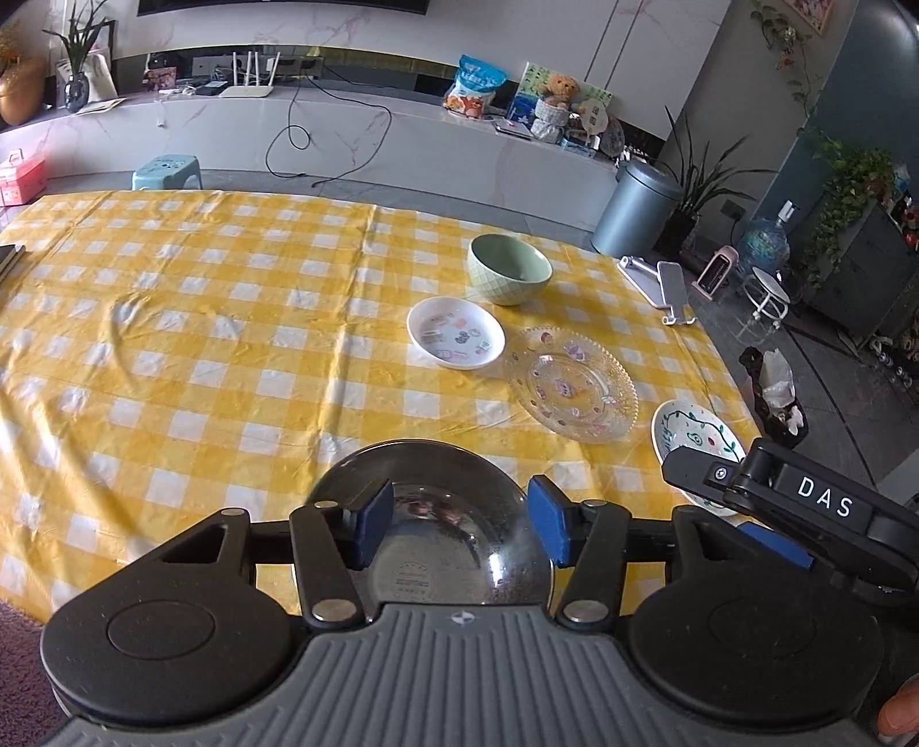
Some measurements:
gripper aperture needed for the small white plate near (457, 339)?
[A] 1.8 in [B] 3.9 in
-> [B] 3.9 in
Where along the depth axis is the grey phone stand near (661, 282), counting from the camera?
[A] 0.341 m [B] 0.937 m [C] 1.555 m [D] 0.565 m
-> [D] 0.565 m
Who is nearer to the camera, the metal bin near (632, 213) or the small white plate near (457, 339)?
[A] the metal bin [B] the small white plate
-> [B] the small white plate
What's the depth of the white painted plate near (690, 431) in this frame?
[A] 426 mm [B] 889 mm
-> [A] 426 mm
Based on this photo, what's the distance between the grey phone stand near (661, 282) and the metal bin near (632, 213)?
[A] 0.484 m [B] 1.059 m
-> [B] 1.059 m
